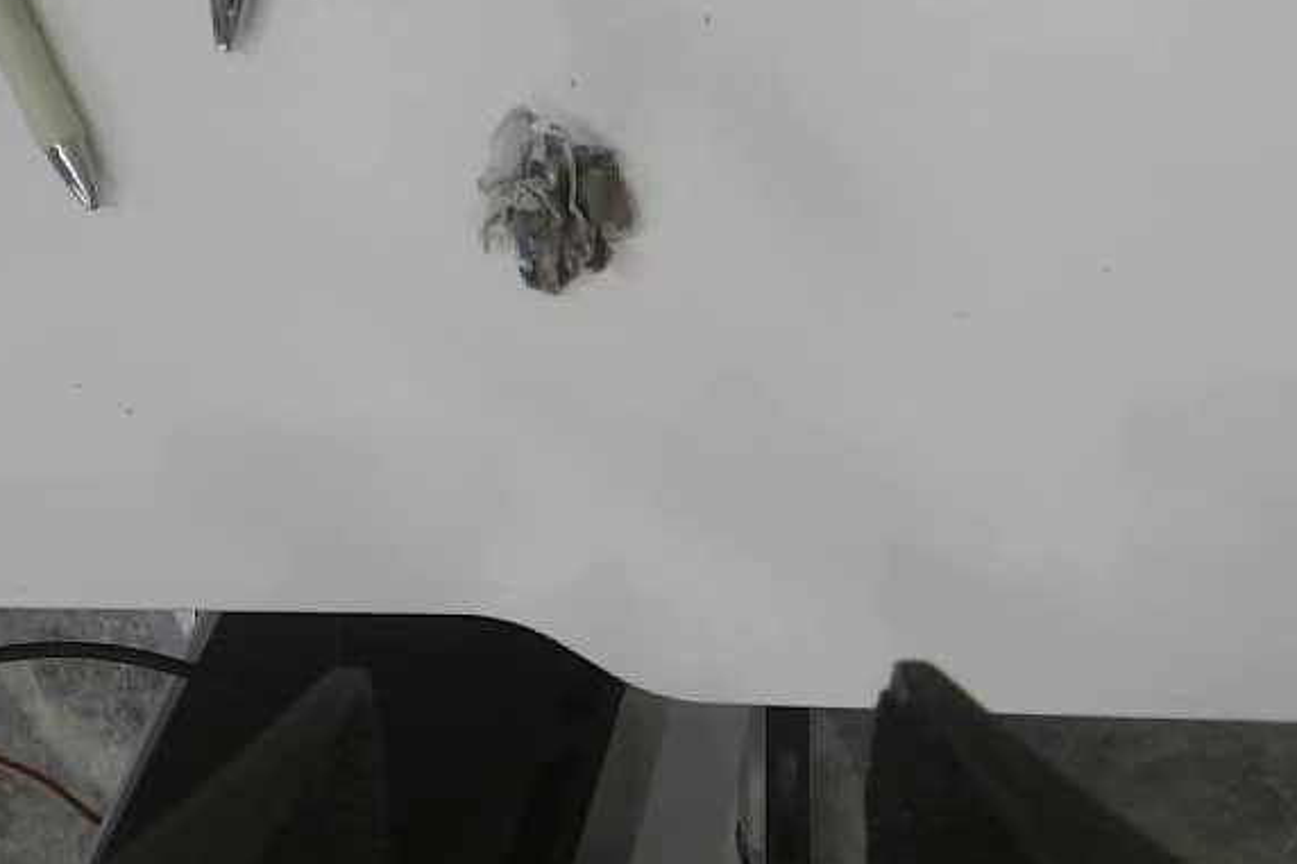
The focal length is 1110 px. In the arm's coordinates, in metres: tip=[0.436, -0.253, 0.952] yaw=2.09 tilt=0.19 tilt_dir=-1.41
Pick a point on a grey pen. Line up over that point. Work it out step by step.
Grey pen: pixel (3, 14)
Going straight down, the gripper lands at: (724, 339)
Error right in the image: about -0.173 m
Error up in the image: about 0.072 m
Image right, in the arm's axes = (cos(yaw), sin(yaw)) = (cos(2.09), sin(2.09)) = (-0.496, 0.868)
Image up, in the arm's axes = (-sin(yaw), cos(yaw)) = (-0.868, -0.496)
Move = error right * image right + error up * image up = -0.173 * (-0.496, 0.868) + 0.072 * (-0.868, -0.496) = (0.023, -0.186) m
Target = tip + move = (0.436, -0.253) + (0.023, -0.186) = (0.459, -0.439) m
Length of the move = sqrt(0.023^2 + (-0.186)^2) = 0.187 m
Lined up before moving (within 0.02 m)? 0.187 >= 0.02, so no
